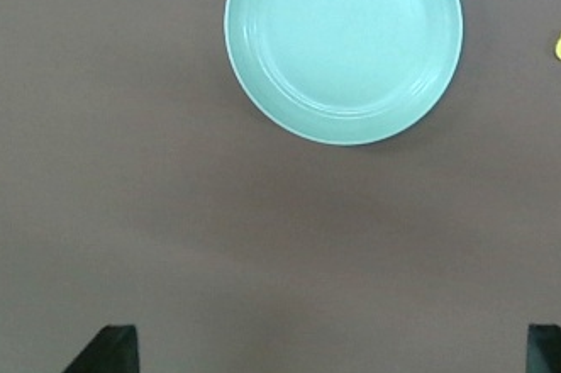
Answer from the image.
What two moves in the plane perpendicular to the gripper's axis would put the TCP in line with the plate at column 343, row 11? Left by 1.8 cm; up by 9.5 cm
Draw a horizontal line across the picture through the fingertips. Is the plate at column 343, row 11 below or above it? Above
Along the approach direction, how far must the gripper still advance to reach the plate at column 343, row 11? Around 40.4 cm
